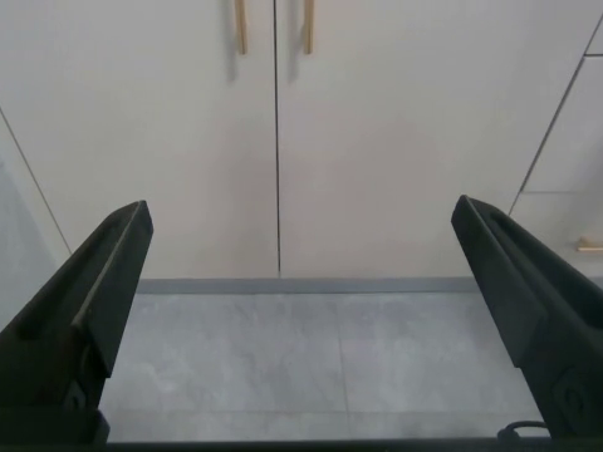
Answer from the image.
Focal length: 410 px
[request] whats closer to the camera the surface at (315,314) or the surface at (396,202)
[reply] The surface at (396,202).
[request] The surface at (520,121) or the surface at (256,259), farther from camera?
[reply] The surface at (256,259).
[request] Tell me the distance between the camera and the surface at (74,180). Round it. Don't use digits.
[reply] Sixty-four centimetres.
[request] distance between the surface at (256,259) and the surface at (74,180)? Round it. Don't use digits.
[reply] Thirty-six centimetres.
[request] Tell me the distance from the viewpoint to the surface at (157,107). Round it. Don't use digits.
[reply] Fifty-seven centimetres.
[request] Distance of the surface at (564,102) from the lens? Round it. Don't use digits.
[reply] Sixty-one centimetres.
